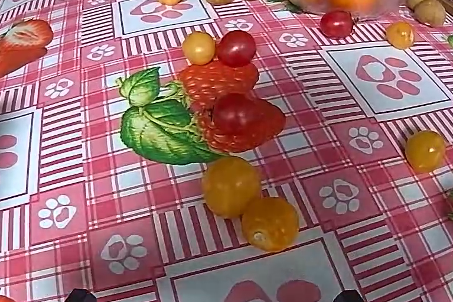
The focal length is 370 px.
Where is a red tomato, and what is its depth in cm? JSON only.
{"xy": [238, 47], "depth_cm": 19.9}
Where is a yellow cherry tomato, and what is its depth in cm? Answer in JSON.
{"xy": [231, 180], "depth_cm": 14.3}
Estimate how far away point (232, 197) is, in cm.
14.2
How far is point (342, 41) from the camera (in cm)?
22.8
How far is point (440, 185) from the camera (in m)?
0.161
